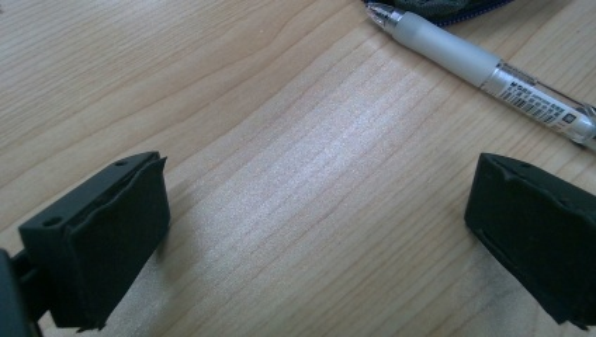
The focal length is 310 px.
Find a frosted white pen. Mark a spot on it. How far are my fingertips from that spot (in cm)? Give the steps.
Where the fingertips would meet: at (325, 174), depth ≈ 11.2 cm
Frosted white pen: at (565, 115), depth ≈ 10.4 cm
Forward = object depth − fingertip depth = 10.4 − 11.2 = -0.8 cm
Right of the fingertips ≈ 8.2 cm
Down from the fingertips ≈ -2.0 cm
Distance = √(forward² + right² + down²) = √((-0.8)² + 8.2² + (-2.0)²) = 8.5 cm
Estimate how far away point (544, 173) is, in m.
0.070
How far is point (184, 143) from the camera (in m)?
0.108
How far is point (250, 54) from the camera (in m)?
0.123
